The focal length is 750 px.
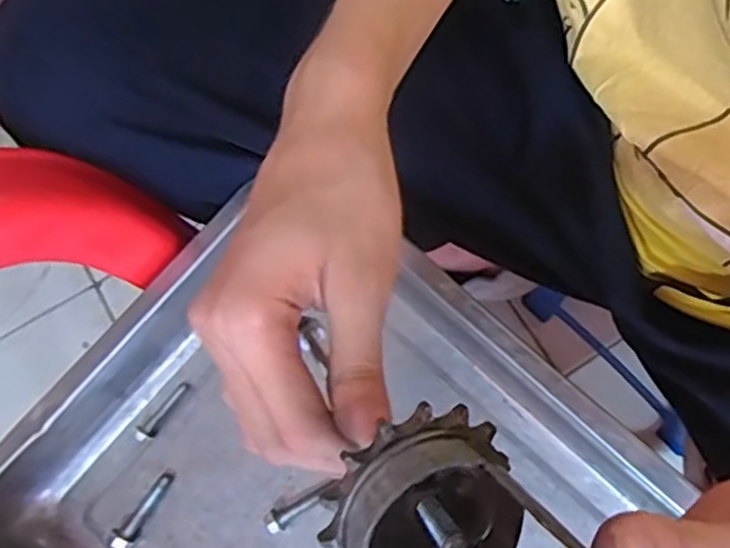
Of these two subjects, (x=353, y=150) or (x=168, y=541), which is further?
(x=168, y=541)

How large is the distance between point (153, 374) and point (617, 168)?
307 mm

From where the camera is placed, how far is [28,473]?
1.549ft

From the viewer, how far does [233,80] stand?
1.415 ft

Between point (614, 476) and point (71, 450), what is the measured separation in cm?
31.7

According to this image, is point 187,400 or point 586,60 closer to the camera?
point 586,60

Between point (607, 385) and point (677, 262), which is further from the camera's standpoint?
point (607, 385)

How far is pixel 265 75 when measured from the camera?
1.430ft

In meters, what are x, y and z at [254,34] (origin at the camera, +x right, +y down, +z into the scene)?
(-0.058, -0.134, 0.439)

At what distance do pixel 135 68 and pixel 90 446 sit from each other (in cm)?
22.3

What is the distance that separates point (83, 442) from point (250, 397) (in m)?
0.255

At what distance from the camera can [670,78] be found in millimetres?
375

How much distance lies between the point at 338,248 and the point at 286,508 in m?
0.240

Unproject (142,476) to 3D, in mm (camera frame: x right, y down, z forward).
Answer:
(-128, 121, 481)

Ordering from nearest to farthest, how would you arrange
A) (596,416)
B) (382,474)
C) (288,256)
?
(382,474)
(288,256)
(596,416)

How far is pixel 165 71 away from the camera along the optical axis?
0.419 m

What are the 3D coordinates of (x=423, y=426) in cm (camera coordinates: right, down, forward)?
(1.7, 4.2, 20.7)

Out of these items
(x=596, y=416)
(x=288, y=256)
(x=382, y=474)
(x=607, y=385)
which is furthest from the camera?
(x=607, y=385)

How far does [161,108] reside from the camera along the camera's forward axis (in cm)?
41.2

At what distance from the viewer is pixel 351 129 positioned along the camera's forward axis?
27.1 cm

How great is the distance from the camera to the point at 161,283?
1.495 ft

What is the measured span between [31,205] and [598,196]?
12.08 inches

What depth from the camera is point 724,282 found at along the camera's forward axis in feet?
1.348
